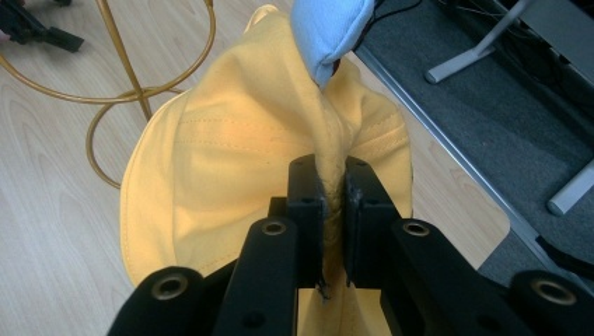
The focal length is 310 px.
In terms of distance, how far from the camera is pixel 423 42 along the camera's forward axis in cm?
152.6

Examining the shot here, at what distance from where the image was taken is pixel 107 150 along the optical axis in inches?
14.81

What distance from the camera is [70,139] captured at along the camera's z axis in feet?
1.224

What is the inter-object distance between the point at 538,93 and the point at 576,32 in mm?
376

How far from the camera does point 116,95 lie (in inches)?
16.13

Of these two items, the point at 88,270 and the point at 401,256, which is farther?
the point at 88,270

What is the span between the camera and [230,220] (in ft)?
0.444

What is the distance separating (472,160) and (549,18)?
670mm

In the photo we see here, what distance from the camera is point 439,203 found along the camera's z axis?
43.6 centimetres

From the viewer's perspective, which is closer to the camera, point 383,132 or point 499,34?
point 383,132

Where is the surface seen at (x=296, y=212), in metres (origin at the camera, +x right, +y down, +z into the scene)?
(0.000, 0.011, 0.078)

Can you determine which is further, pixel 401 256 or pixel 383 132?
pixel 383 132

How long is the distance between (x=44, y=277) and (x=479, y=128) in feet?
5.041

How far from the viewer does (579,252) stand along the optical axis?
1.183 m

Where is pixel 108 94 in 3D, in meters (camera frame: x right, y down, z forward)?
(-0.254, -0.099, 0.409)

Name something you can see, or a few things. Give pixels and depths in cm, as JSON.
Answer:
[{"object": "matt yellow cloth hat", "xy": [231, 168], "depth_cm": 13.6}]

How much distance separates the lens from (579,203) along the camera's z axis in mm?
1287

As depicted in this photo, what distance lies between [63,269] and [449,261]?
1.260 ft
